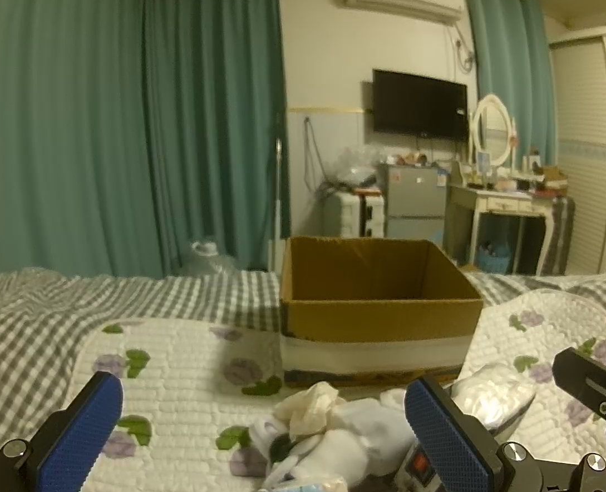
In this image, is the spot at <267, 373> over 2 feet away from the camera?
no
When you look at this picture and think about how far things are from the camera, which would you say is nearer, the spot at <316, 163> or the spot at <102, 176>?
The spot at <102, 176> is closer to the camera.
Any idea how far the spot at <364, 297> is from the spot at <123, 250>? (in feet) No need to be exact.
The distance is about 5 feet.
